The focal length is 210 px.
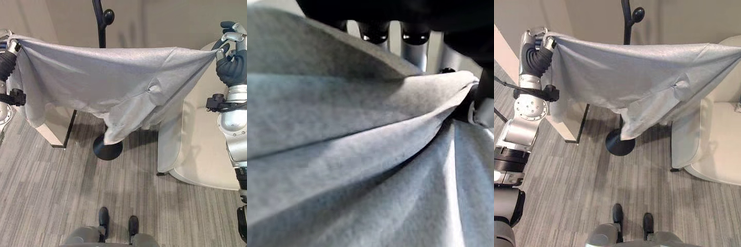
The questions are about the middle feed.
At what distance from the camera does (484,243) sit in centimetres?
7.4

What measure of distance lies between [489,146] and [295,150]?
0.080 meters

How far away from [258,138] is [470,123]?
86mm

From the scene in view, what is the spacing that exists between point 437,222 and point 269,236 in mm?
55

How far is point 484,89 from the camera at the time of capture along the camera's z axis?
7.7 centimetres

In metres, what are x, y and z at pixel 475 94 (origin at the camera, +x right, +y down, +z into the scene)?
(0.049, -0.014, 0.090)

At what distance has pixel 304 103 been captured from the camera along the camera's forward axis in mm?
72

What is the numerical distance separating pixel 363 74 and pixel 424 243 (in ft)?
0.220

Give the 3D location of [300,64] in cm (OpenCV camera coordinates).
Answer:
(-2.2, -1.9, 7.3)

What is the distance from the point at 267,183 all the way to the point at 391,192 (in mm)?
41

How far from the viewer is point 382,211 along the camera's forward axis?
7.5 centimetres

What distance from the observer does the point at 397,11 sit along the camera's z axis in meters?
0.067

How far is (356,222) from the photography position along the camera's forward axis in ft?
0.241

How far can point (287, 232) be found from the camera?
0.232ft

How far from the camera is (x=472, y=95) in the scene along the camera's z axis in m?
0.092

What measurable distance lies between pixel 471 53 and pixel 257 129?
0.068m

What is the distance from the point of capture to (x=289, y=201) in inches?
2.73

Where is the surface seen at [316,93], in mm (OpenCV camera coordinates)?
(-17, -10, 73)
